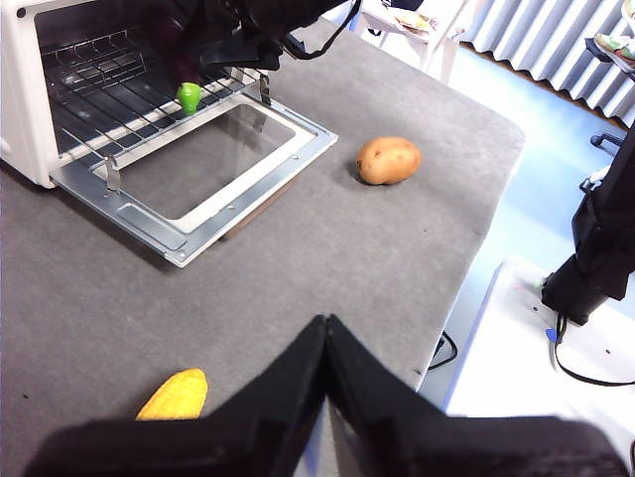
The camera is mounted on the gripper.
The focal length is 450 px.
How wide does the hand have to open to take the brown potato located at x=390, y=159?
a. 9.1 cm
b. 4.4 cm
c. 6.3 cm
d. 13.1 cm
c
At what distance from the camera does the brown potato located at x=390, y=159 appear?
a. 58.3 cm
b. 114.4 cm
a
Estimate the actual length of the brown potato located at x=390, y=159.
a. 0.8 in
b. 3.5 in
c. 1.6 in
b
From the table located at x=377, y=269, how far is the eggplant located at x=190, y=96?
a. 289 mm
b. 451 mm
a
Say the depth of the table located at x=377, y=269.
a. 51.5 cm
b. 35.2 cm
a
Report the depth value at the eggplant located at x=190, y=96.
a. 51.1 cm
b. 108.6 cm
a
